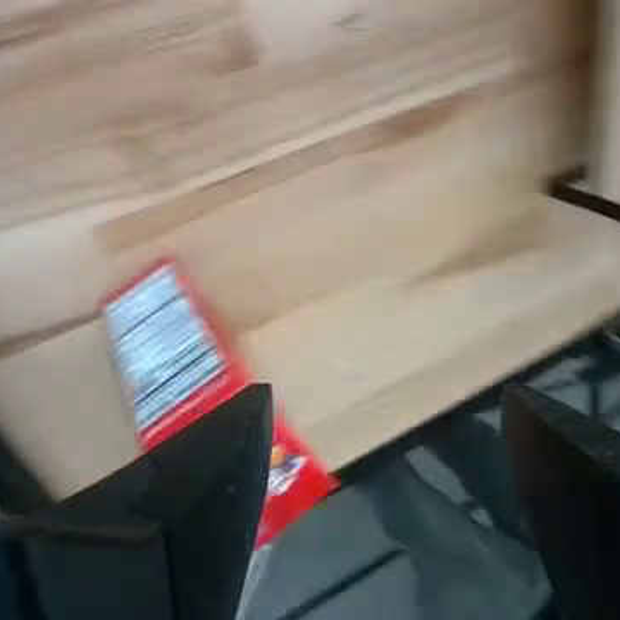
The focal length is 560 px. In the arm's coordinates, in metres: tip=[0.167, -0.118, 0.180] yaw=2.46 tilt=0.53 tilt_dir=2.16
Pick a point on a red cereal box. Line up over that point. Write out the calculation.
Red cereal box: at (181, 367)
Where the gripper would land: (161, 178)
Error right in the image ≈ -0.020 m (measured in the arm's xy plane; from this camera angle, the point appears right of the landing spot)
Error up in the image ≈ -0.048 m
Image right, in the arm's axes = (cos(yaw), sin(yaw)) = (cos(2.46), sin(2.46)) = (-0.777, 0.630)
Image up, in the arm's axes = (-sin(yaw), cos(yaw)) = (-0.630, -0.777)
Move = error right × image right + error up × image up = -0.020 × (-0.777, 0.630) + (-0.048) × (-0.630, -0.777) = (0.046, 0.025) m
New position = tip + move = (0.167, -0.118) + (0.046, 0.025) = (0.213, -0.093) m
Length of the move = √(0.046² + 0.025²) = 0.052 m
Lined up to begin with (within 0.02 m)? 0.052 ≥ 0.02, so no
